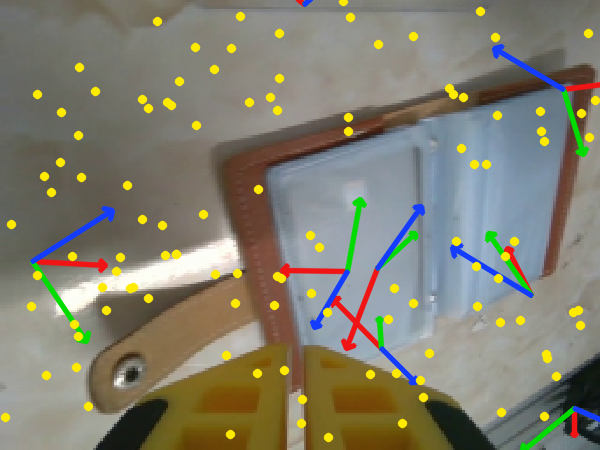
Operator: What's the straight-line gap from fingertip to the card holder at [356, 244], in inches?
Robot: 2.1 in
